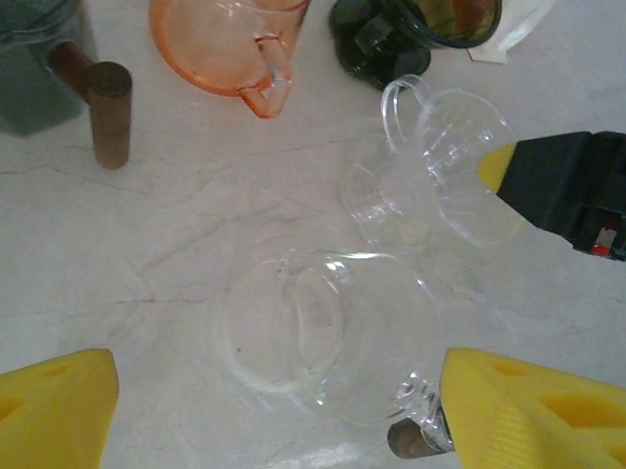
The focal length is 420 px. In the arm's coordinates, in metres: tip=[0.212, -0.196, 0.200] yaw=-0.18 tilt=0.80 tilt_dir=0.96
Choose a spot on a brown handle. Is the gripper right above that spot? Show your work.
Brown handle: pixel (103, 84)
Spot straight below the gripper: (159, 340)
Offset right in the picture ≈ -0.042 m
Offset up in the picture ≈ 0.110 m
Picture right, in the arm's axes = (cos(yaw), sin(yaw)) = (cos(-0.18), sin(-0.18)) = (0.984, -0.179)
Picture up, in the arm's axes = (-sin(yaw), cos(yaw)) = (0.179, 0.984)
Move = offset right * picture right + offset up * picture up = -0.042 * (0.984, -0.179) + 0.110 * (0.179, 0.984) = (-0.022, 0.116) m
Goal = tip + move = (0.212, -0.196) + (-0.022, 0.116) = (0.190, -0.080) m
Length of the move = sqrt((-0.022)^2 + 0.116^2) = 0.118 m
Lined up (within 0.02 m)? 0.118 >= 0.02, so no
